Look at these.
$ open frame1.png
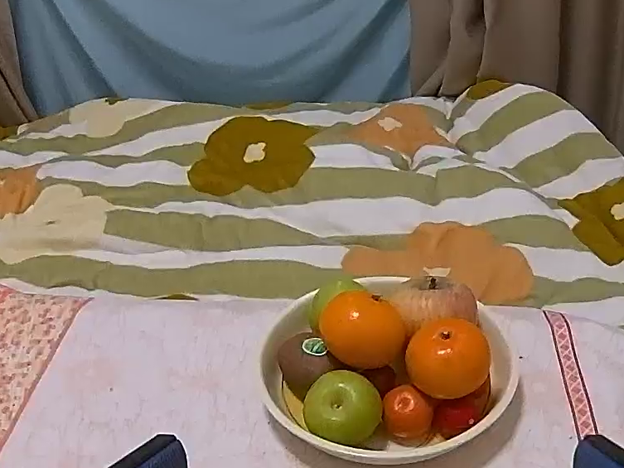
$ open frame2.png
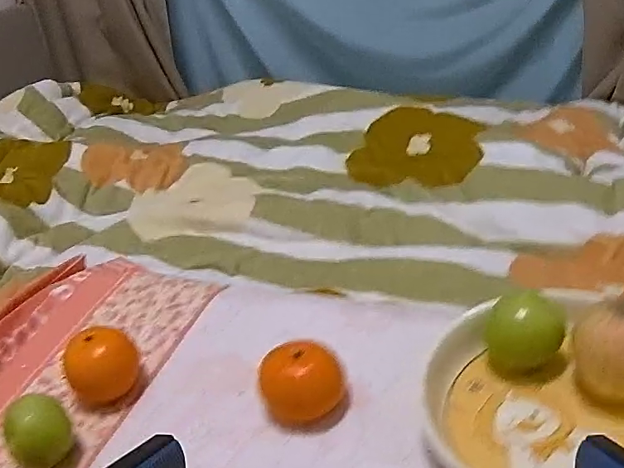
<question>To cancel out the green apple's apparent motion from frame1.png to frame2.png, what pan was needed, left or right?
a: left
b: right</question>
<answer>b</answer>
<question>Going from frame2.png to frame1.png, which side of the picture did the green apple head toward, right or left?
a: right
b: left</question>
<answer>b</answer>
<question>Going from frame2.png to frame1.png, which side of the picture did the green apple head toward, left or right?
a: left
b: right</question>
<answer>a</answer>
